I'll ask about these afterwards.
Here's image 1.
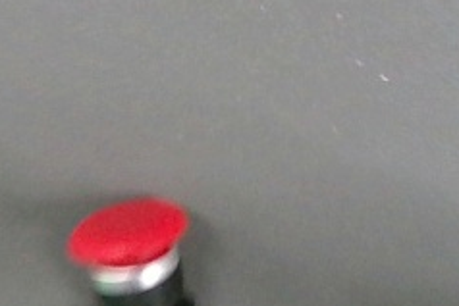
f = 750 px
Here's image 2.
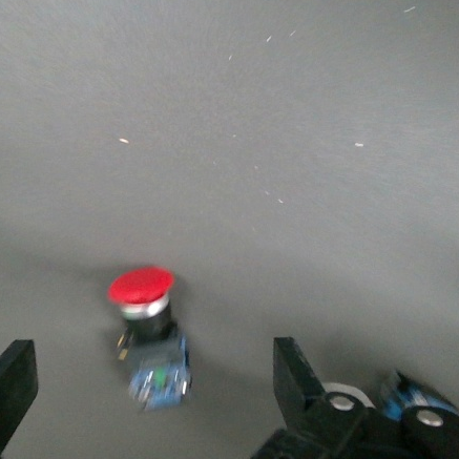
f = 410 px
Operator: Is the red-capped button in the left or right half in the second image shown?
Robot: left
